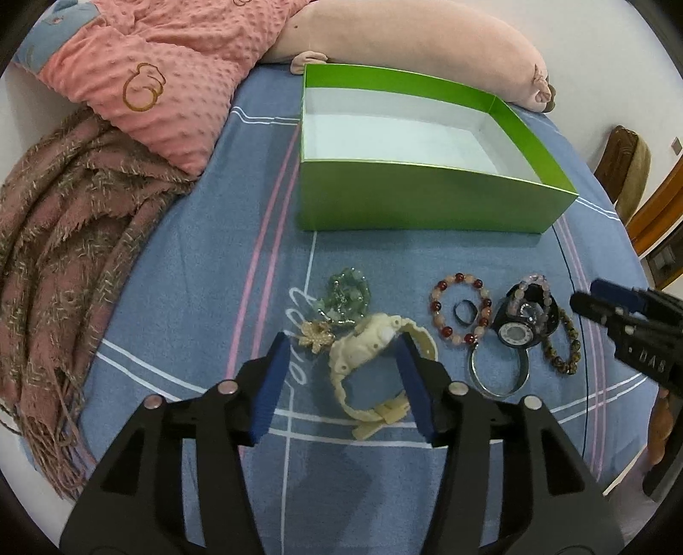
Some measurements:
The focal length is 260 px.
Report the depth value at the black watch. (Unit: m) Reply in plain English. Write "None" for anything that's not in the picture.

The picture puts the black watch at a depth of 0.158m.

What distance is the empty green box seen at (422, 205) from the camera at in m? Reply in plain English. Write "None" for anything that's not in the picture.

The distance between the lens and the empty green box seen at (422, 205) is 0.189m.

